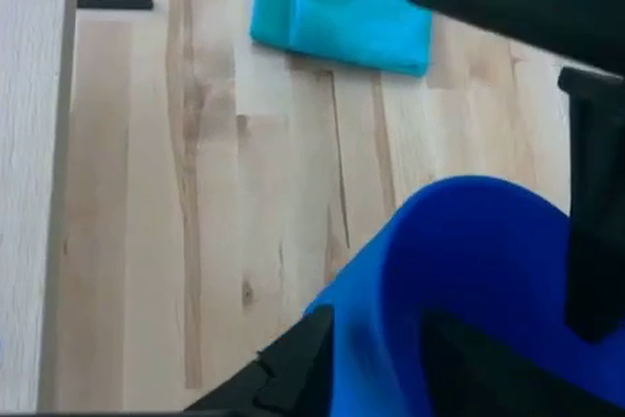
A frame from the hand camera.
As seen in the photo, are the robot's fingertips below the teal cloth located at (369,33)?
Yes.

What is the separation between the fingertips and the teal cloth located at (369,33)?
35.2 cm.

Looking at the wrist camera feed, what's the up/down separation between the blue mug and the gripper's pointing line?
Up 0.4 cm.

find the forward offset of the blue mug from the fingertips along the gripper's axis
3.8 cm.

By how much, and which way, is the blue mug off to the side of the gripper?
Right 3.1 cm.

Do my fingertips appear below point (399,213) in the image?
Yes.

